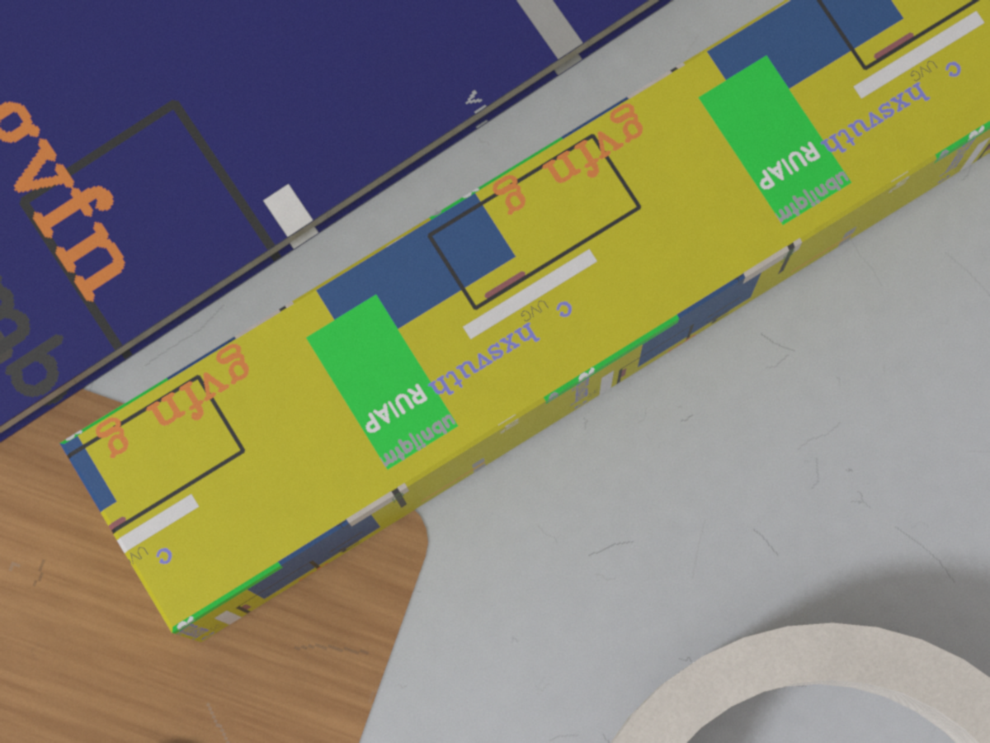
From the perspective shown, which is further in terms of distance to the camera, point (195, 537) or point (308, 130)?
point (308, 130)

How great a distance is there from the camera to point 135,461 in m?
0.420

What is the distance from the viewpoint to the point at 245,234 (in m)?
0.452

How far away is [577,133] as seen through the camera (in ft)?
1.404

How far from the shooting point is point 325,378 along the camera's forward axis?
0.421m

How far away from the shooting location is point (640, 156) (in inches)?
16.81

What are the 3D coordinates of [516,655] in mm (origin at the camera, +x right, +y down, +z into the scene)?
(4, 56, 449)

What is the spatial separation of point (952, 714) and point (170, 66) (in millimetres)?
199

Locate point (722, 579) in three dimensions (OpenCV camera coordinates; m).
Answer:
(0.045, 0.041, 0.451)

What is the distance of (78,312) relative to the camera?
45.0cm

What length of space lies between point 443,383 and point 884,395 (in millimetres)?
95

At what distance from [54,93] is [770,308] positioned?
0.151 metres

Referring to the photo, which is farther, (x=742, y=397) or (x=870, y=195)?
(x=742, y=397)

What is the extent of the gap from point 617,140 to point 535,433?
0.063 m

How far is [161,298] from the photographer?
45.0cm

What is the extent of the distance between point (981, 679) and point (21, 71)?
22.4 centimetres

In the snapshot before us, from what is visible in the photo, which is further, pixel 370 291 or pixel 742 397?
pixel 742 397

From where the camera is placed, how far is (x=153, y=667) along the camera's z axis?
45.0cm

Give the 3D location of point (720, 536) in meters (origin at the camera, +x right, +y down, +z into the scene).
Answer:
(0.045, 0.033, 0.452)

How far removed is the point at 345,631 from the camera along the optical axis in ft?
1.477

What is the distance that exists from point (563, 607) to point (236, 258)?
95 mm
